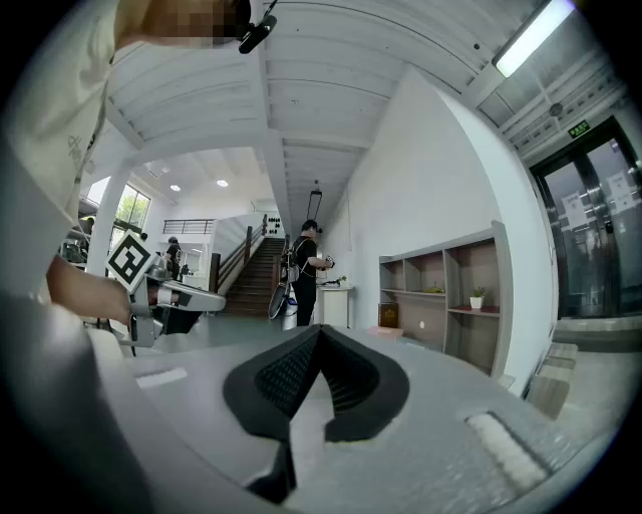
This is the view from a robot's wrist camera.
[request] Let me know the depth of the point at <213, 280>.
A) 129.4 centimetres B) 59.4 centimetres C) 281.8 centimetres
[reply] C
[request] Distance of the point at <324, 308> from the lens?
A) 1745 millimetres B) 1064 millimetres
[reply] A
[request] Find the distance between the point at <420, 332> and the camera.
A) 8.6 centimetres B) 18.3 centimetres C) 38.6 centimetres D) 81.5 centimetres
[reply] D
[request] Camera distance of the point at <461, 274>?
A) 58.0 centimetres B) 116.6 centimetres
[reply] A
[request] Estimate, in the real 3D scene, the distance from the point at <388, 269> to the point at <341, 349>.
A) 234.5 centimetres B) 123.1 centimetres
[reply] B
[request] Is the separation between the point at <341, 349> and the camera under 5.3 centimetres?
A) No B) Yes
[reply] A
